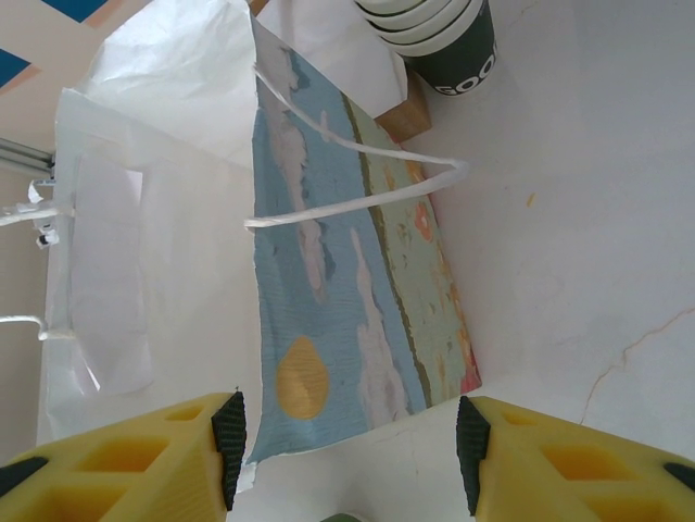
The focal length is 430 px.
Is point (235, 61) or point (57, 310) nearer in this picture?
point (57, 310)

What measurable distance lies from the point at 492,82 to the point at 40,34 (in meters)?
0.567

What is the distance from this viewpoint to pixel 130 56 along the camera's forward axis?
0.734ft

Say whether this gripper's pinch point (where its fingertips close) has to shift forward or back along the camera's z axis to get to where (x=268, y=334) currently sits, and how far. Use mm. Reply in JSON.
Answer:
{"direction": "forward", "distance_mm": 50}

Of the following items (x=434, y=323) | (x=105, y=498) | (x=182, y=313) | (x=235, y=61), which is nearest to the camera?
(x=105, y=498)

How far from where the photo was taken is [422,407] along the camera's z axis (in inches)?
9.55

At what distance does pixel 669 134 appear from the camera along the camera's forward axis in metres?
0.308

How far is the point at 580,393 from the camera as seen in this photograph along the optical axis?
314 millimetres

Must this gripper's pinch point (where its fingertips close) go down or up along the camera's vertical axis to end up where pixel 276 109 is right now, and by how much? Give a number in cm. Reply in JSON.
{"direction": "up", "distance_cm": 9.9}

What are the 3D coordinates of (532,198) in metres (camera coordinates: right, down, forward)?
(0.154, -0.052, 0.350)

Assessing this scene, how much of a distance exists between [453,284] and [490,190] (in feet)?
0.287

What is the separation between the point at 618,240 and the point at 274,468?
1.261ft

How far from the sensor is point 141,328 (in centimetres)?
24.0

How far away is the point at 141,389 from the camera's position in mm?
225

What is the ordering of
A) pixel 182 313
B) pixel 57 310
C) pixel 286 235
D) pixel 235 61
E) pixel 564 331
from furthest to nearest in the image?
pixel 564 331 > pixel 182 313 > pixel 235 61 > pixel 57 310 > pixel 286 235

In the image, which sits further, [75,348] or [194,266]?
[194,266]

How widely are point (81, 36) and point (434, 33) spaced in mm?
505

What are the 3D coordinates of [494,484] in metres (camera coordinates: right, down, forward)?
(0.026, 0.038, 0.072)

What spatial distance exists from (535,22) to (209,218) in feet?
1.064

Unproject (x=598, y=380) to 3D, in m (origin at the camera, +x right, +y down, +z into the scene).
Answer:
(0.186, 0.087, 0.309)

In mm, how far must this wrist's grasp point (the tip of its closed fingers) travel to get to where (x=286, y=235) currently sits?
88

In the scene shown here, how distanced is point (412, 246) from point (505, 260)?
0.331 feet

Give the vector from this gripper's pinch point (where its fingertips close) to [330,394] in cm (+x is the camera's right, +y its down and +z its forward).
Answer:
(-0.7, 1.9, 7.5)

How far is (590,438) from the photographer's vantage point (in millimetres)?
70

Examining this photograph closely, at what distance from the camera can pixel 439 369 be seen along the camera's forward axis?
0.280 m

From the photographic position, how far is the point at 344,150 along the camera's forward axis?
25.0 cm

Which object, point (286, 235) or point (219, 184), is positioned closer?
point (286, 235)
